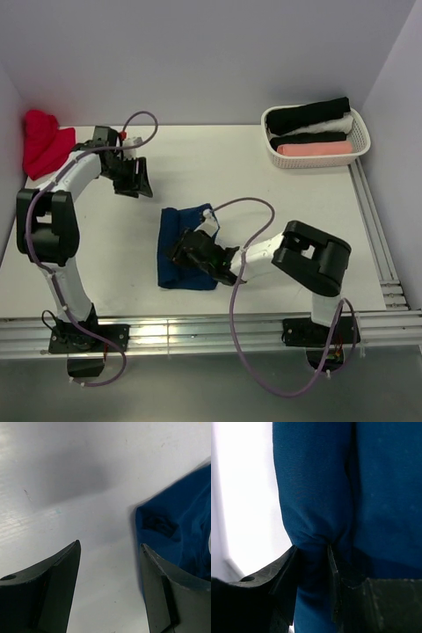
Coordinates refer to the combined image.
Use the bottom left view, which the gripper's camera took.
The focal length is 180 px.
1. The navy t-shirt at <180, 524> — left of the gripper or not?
no
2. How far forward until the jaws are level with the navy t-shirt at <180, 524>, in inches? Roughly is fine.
I'd say 4 in.
